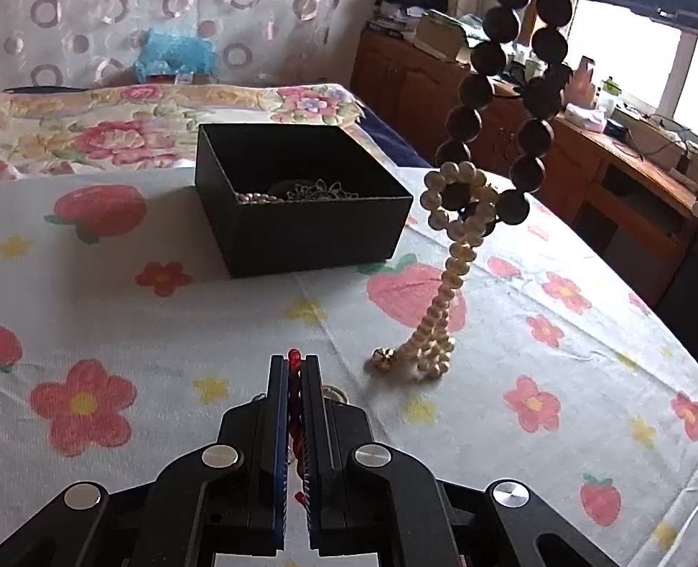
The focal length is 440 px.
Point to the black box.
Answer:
(303, 195)

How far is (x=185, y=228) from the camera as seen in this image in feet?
1.008

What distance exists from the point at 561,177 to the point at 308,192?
128.1cm

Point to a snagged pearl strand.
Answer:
(446, 288)

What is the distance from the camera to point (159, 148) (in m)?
0.975

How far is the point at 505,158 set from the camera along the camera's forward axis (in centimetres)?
153.5

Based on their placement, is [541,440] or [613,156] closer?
[541,440]

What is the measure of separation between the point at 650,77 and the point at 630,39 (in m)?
0.198

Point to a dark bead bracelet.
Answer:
(504, 93)

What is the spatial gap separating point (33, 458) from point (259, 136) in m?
0.293

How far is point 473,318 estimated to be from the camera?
1.024 ft

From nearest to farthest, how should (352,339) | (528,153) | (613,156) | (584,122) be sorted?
(528,153), (352,339), (613,156), (584,122)

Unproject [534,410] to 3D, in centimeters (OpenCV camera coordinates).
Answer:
(12.0, 8.1, 25.7)

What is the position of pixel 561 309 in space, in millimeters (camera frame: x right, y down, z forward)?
(185, 24, 352)

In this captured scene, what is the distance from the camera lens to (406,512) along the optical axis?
0.210 feet

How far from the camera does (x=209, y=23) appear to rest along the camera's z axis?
5.759 feet

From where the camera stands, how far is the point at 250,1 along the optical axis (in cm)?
175.7

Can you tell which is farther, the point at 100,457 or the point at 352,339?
the point at 352,339

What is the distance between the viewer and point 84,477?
0.155 metres

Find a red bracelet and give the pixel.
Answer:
(293, 361)

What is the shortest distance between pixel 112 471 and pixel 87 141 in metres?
1.050
